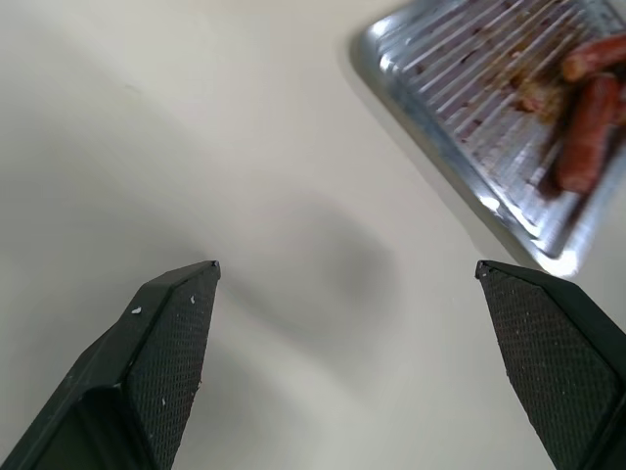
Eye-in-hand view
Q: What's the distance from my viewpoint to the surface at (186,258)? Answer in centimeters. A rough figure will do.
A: 11 cm
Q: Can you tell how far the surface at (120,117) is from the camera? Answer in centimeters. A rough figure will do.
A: 12 cm
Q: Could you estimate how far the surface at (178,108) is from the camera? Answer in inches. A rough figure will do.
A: 5 in
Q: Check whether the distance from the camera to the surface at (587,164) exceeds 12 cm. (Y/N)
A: Y
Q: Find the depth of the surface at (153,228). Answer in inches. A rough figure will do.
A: 4 in
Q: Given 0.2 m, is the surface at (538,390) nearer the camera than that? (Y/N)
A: Y
